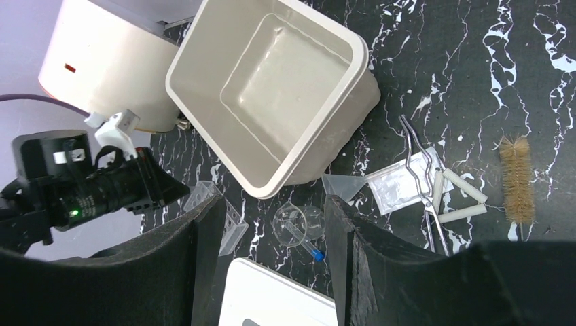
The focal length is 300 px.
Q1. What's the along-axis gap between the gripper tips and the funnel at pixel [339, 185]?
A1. roughly 15.8 cm

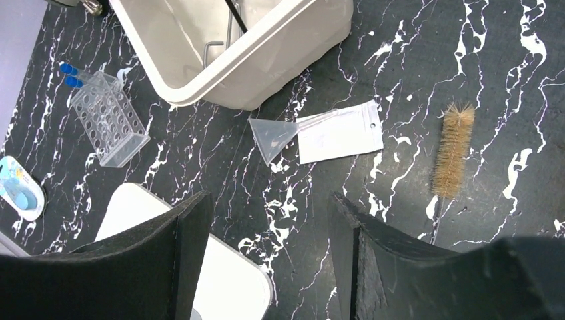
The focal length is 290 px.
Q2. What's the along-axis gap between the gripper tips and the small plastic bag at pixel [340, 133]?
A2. roughly 16.0 cm

